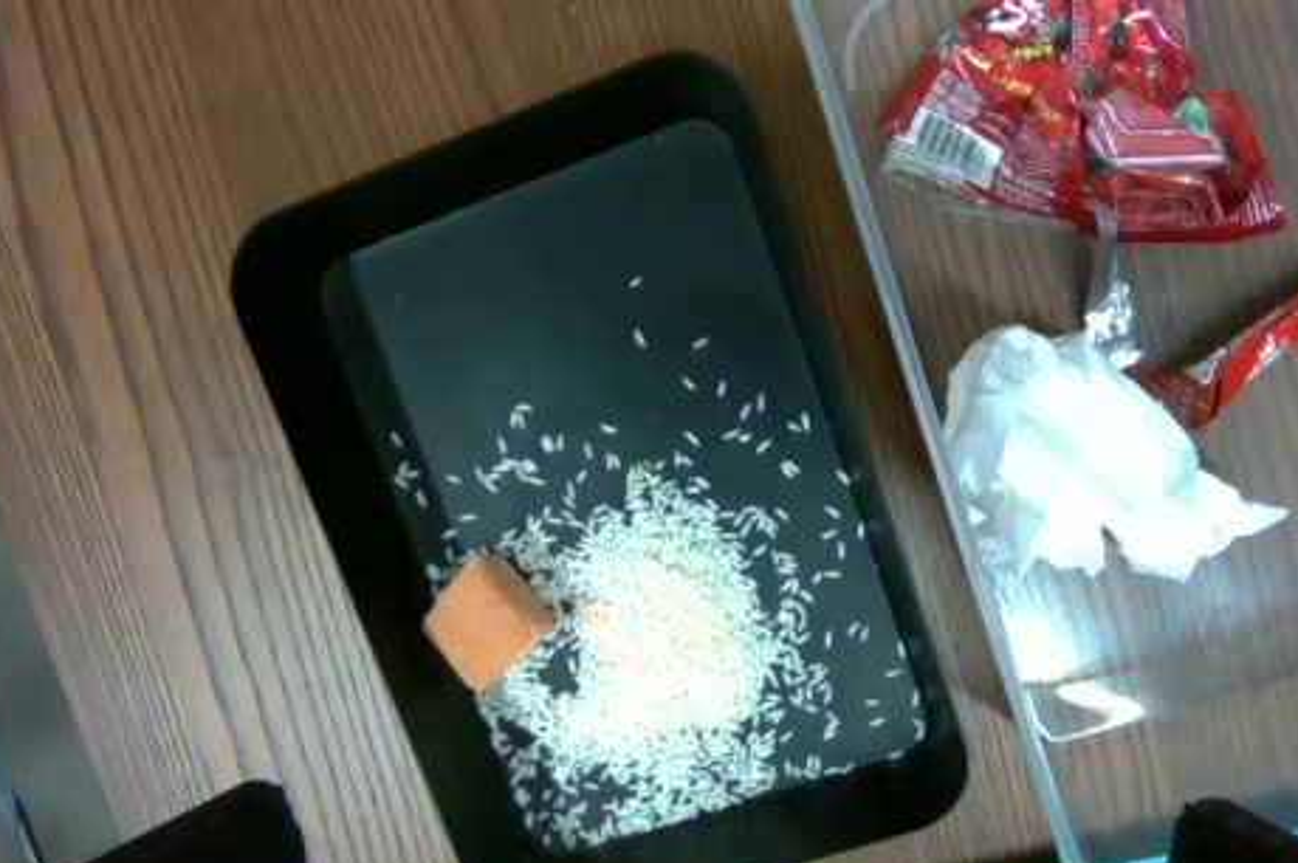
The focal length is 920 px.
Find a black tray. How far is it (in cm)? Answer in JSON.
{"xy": [354, 272], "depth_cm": 33.9}
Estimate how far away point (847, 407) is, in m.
0.329
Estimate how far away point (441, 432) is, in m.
0.346
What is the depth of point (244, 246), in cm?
30.3
